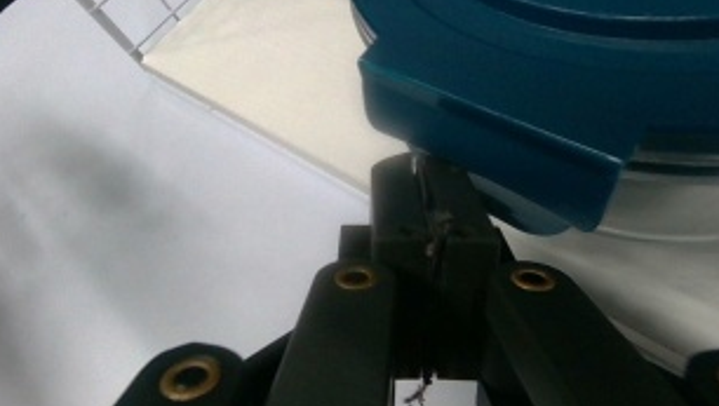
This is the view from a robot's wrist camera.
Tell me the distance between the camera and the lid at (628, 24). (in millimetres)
80
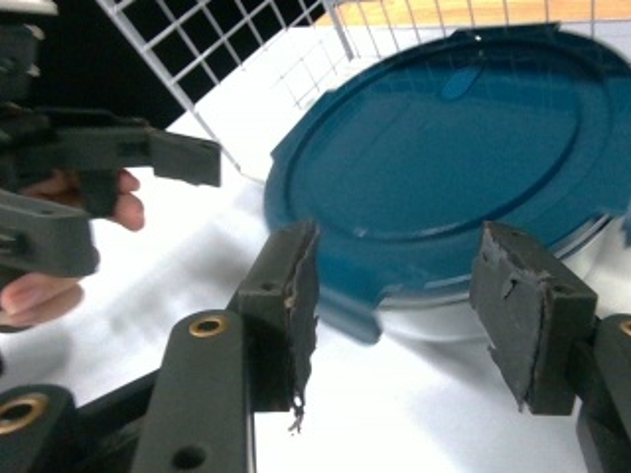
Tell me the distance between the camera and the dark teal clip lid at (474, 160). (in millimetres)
165
